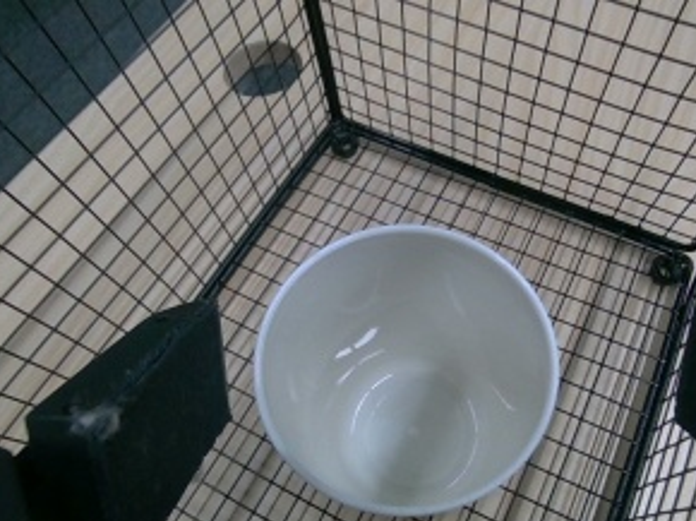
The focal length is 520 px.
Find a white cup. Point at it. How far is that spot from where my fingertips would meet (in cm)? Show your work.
Where the fingertips would meet: pixel (450, 323), depth ≈ 11.4 cm
White cup: pixel (406, 354), depth ≈ 22.7 cm
Forward = object depth − fingertip depth = 22.7 − 11.4 = 11.3 cm
Right of the fingertips ≈ -0.9 cm
Down from the fingertips ≈ 2.1 cm
Distance = √(forward² + right² + down²) = √(11.3² + (-0.9)² + 2.1²) = 11.5 cm
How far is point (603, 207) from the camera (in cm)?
27.5
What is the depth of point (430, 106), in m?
0.282
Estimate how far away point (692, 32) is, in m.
0.332
